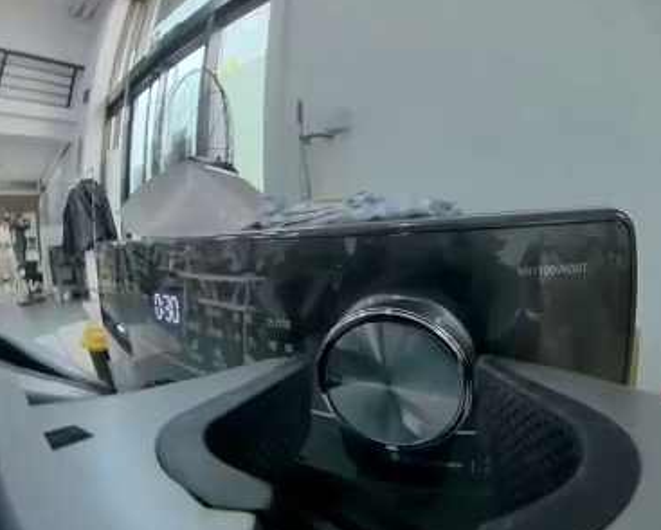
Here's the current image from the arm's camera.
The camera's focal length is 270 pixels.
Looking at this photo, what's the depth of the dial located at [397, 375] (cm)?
Roughly 10.2 cm.
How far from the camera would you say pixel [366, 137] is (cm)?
The camera is 85.2 cm from pixel [366, 137].
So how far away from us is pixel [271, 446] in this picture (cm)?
Somewhere near 7.9 cm.
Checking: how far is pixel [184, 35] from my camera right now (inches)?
Depth: 65.1 in.
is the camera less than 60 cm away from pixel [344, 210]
Yep
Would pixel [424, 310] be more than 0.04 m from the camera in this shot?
Yep
